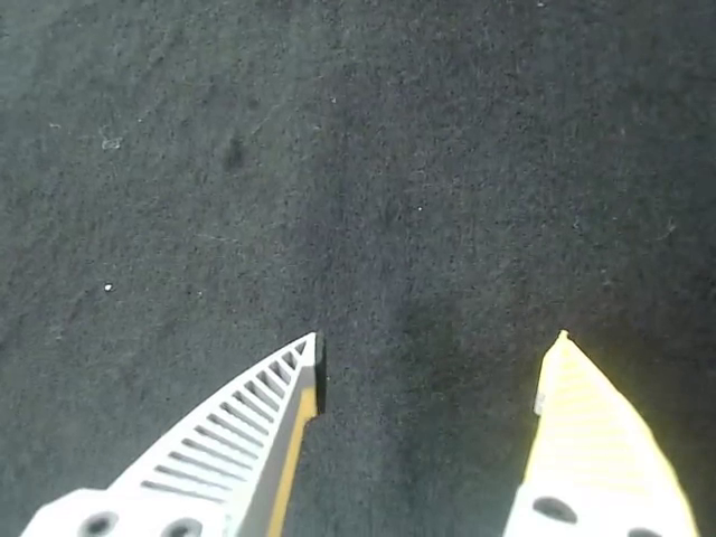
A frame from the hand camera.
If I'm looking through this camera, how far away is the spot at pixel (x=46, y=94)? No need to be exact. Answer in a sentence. The spot at pixel (x=46, y=94) lies at roughly 20 cm from the camera.
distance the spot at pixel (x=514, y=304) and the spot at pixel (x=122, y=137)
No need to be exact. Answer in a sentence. A straight line from the spot at pixel (x=514, y=304) to the spot at pixel (x=122, y=137) would be 15 cm long.
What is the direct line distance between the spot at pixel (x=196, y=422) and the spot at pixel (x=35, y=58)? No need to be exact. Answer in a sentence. As the crow flies, the spot at pixel (x=196, y=422) to the spot at pixel (x=35, y=58) is 19 cm.
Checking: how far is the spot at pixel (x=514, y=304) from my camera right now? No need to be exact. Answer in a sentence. The distance between the lens and the spot at pixel (x=514, y=304) is 15 cm.
